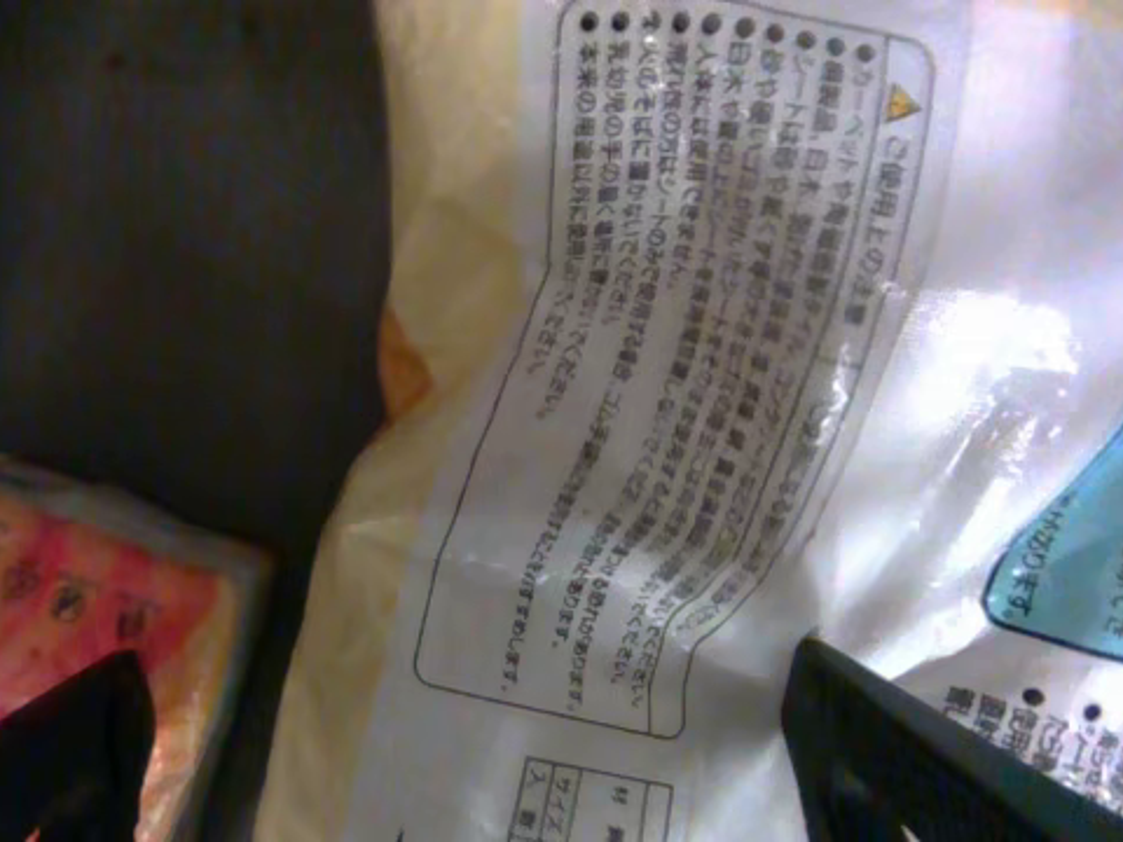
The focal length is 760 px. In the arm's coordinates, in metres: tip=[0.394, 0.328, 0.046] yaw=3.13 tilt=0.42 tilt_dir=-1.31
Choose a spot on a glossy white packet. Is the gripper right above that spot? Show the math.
Glossy white packet: pixel (660, 401)
Where the gripper would land: (465, 691)
Gap right in the image ≈ 0.024 m
Gap up in the image ≈ 0.036 m
Image right, in the arm's axes = (cos(yaw), sin(yaw)) = (cos(3.13), sin(3.13)) = (-1.000, 0.012)
Image up, in the arm's axes = (-sin(yaw), cos(yaw)) = (-0.012, -1.000)
Move = gap right * image right + gap up * image up = 0.024 * (-1.000, 0.012) + 0.036 * (-0.012, -1.000) = (-0.024, -0.036) m
Target = tip + move = (0.394, 0.328) + (-0.024, -0.036) = (0.370, 0.292) m
Length of the move = sqrt((-0.024)^2 + (-0.036)^2) = 0.043 m
Lined up (within 0.02 m)? 0.043 >= 0.02, so no
